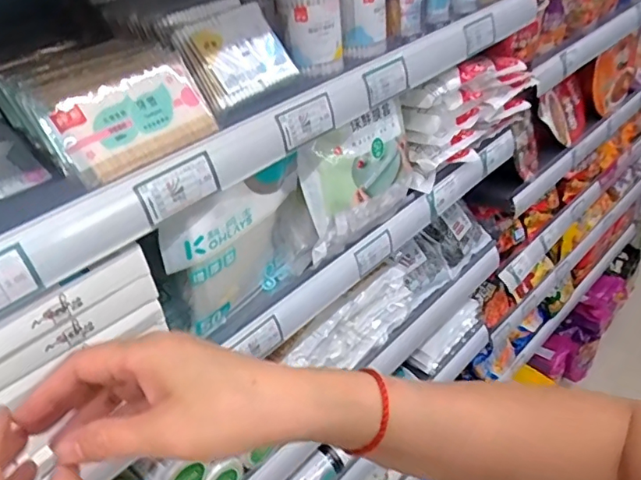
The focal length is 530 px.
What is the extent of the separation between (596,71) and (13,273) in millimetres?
1363

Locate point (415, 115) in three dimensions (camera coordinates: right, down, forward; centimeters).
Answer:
(11.7, -15.4, 65.9)

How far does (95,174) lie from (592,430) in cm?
35.2

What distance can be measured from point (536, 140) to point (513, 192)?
27.6cm

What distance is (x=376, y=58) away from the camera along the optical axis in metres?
0.532

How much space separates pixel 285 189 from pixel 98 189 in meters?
0.204

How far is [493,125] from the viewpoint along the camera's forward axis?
0.818 meters

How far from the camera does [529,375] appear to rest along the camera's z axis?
154.0cm

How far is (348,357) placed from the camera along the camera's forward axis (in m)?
0.741

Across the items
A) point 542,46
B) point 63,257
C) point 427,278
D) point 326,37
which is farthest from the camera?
point 542,46

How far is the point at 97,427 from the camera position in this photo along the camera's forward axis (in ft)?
0.856

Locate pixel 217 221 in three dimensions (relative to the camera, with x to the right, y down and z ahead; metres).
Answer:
(-0.087, -0.015, 0.447)

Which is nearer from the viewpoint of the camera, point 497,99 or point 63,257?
point 63,257

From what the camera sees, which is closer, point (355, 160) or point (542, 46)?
point (355, 160)

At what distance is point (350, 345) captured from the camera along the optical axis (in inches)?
28.87

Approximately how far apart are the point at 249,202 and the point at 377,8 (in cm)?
22.7

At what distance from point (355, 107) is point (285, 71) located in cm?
8.2

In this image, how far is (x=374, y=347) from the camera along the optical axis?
30.73 inches

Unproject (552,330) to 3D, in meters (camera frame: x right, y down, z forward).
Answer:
(0.700, 0.272, 1.609)

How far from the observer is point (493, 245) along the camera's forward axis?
103.2 centimetres

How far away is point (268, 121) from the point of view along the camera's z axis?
447 millimetres

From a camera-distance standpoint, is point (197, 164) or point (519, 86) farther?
point (519, 86)

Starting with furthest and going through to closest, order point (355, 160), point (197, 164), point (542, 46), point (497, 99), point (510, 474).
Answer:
point (542, 46) > point (497, 99) > point (355, 160) > point (197, 164) > point (510, 474)
